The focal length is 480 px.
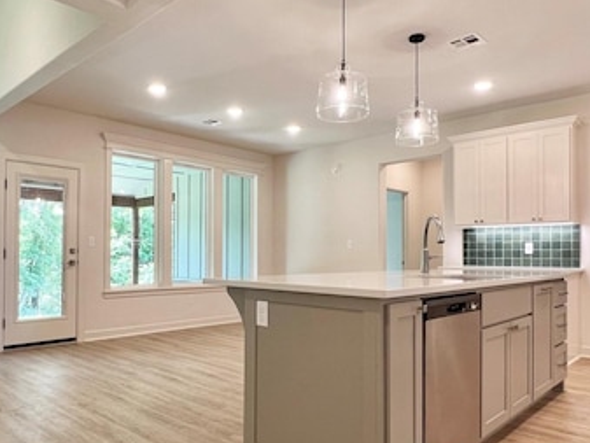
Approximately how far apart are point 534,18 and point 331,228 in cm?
433

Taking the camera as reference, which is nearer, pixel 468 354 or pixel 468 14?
pixel 468 354

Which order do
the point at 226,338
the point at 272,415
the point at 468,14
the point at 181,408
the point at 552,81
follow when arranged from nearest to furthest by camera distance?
the point at 272,415, the point at 181,408, the point at 468,14, the point at 552,81, the point at 226,338

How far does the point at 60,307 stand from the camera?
5592 mm

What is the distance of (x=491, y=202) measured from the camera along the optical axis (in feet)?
18.4

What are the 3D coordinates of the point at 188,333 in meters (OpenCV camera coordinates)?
(-1.51, 1.60, 6.49)

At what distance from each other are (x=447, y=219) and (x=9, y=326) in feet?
17.7

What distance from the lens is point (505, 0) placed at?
3560mm

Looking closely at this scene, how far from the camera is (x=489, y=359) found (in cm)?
247

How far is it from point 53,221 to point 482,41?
15.8 feet

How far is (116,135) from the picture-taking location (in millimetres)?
6303

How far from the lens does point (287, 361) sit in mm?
2067

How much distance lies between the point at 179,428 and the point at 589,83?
4981 millimetres

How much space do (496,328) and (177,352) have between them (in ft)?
11.7

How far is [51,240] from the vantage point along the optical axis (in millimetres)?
5617

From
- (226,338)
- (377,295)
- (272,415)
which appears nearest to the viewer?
(377,295)

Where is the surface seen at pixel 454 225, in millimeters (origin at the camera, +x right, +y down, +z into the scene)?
(1920, 98, 6063)

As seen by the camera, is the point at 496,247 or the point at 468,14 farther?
the point at 496,247

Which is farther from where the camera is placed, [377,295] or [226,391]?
[226,391]

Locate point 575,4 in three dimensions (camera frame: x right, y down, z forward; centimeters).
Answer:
(187, -141, 364)

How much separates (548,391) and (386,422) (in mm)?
2271

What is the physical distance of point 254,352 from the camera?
222 cm

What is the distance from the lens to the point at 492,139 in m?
5.67
